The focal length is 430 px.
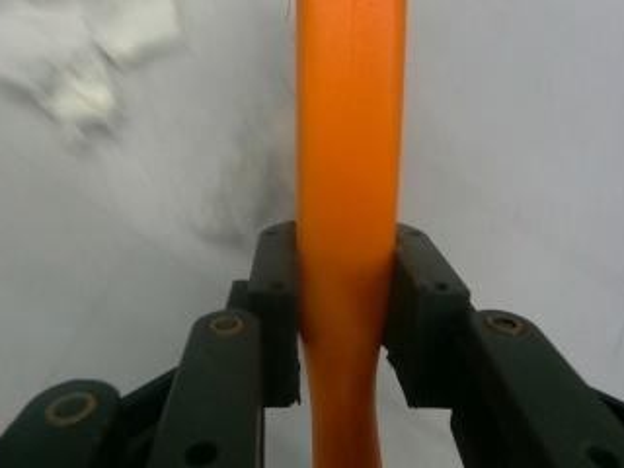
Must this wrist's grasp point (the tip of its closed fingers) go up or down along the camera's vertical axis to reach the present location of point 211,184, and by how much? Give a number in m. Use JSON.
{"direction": "up", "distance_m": 0.028}

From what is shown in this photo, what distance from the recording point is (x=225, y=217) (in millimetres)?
182

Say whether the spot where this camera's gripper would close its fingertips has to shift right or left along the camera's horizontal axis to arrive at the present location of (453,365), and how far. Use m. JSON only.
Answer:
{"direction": "right", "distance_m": 0.020}

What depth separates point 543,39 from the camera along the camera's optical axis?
18.3 centimetres

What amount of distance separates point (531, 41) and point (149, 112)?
6.62 inches

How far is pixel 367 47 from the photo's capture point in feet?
0.26

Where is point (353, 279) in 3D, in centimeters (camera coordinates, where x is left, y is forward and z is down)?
(-0.9, 8.9, 1.0)

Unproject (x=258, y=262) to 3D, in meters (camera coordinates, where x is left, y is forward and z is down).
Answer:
(0.011, 0.087, 0.006)

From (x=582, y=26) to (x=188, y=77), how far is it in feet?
0.56

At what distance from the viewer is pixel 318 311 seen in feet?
0.30

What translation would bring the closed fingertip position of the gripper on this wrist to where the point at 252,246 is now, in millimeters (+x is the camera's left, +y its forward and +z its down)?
(32, 69, -1)

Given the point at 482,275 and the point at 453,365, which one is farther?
the point at 482,275

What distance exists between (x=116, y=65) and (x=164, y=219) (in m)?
0.07

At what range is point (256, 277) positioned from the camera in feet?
0.27

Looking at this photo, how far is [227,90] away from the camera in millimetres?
185

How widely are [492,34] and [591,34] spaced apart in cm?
4.2

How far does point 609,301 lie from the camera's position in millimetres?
178

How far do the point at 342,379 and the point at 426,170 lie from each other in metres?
0.11

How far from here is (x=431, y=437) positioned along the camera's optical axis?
17.7 centimetres

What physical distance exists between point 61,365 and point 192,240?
79mm

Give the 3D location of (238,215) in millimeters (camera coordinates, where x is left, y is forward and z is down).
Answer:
(32, 182, -8)

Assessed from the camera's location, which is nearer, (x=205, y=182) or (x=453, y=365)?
(x=453, y=365)

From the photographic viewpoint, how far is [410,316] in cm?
8.0

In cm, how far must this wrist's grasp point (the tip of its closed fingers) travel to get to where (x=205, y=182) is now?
9.2

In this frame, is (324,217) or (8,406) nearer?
(324,217)
